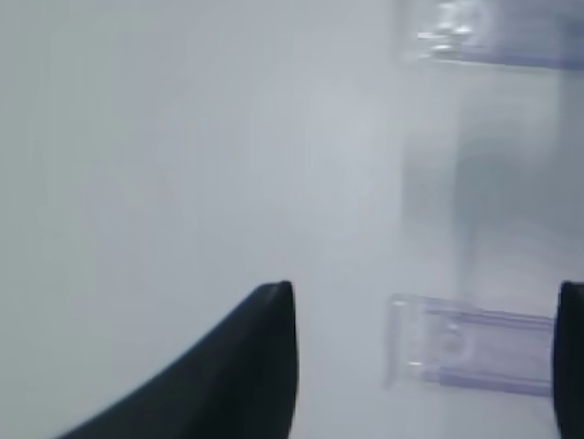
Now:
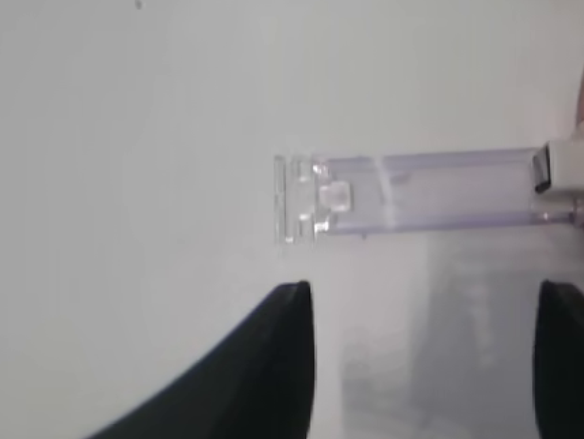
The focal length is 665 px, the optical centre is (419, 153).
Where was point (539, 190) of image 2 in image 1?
out of view
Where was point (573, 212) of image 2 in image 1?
out of view
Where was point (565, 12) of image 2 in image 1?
out of view
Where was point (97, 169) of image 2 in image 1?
out of view
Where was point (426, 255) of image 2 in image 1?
out of view
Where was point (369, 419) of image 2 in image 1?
out of view
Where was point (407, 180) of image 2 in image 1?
out of view
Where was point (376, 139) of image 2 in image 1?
out of view
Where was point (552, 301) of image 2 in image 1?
on the gripper
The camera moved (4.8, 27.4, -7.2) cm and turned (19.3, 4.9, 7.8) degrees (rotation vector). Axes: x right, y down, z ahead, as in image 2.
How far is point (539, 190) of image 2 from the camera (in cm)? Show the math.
In image 1: out of view, so can't triangulate
Estimated depth ≈ 26.0 cm
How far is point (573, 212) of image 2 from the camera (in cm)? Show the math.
In image 1: out of view, so can't triangulate
Estimated depth ≈ 27.2 cm
